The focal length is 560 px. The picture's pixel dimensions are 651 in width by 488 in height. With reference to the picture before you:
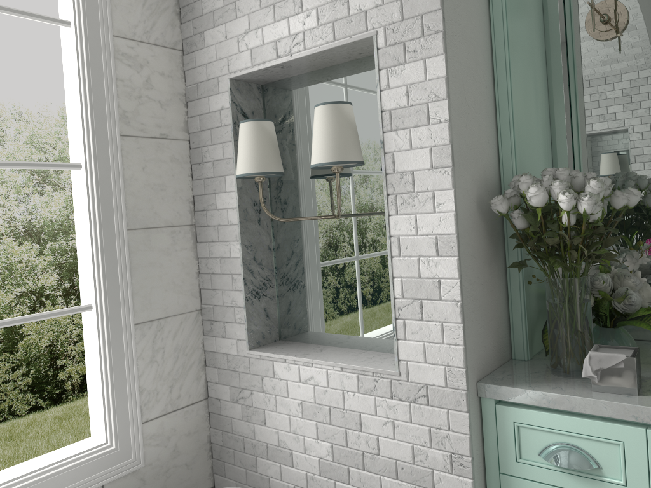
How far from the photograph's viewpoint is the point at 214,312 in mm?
2374

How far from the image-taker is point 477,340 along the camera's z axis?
5.75 feet

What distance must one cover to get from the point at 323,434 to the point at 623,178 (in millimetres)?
1459

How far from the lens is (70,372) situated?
713 centimetres

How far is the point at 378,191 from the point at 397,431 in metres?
0.82

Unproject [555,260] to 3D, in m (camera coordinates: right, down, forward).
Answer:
(0.67, 0.12, 1.65)

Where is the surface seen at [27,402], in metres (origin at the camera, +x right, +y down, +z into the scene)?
(-3.55, 2.17, 6.71)

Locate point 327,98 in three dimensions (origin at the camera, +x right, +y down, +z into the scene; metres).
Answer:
(0.01, -0.47, 2.17)

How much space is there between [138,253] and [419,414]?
3.98 feet

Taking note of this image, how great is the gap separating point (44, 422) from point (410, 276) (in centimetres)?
668

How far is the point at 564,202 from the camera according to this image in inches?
62.0

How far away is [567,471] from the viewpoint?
158cm

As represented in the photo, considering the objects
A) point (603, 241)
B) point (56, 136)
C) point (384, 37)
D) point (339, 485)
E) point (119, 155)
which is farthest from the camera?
point (56, 136)

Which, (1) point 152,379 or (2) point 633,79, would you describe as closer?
(2) point 633,79

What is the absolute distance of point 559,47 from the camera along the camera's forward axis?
2.20m

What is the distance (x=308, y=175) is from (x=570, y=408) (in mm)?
1239

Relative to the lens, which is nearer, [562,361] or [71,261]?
[562,361]

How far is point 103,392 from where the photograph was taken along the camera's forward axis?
2.07m

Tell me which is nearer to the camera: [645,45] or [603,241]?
[603,241]

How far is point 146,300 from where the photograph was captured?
2.22 metres

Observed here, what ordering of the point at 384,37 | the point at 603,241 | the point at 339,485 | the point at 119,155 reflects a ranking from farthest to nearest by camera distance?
the point at 119,155 → the point at 339,485 → the point at 384,37 → the point at 603,241

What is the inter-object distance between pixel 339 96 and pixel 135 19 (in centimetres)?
88

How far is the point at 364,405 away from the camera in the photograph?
1915 mm
